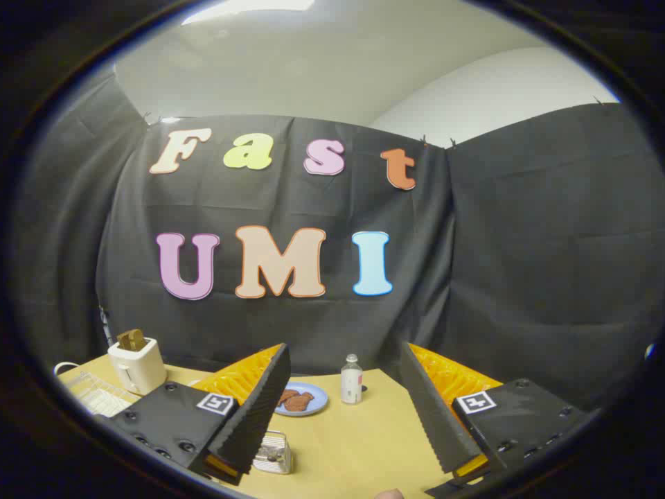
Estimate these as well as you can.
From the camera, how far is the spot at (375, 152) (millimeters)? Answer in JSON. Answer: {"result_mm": 1112}
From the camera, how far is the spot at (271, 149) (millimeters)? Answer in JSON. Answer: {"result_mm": 977}
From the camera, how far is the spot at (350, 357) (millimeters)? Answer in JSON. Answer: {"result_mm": 561}
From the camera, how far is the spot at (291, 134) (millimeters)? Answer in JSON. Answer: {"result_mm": 1026}
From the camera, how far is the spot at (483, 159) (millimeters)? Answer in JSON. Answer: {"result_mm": 843}
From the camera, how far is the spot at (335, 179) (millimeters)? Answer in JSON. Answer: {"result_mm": 1035}
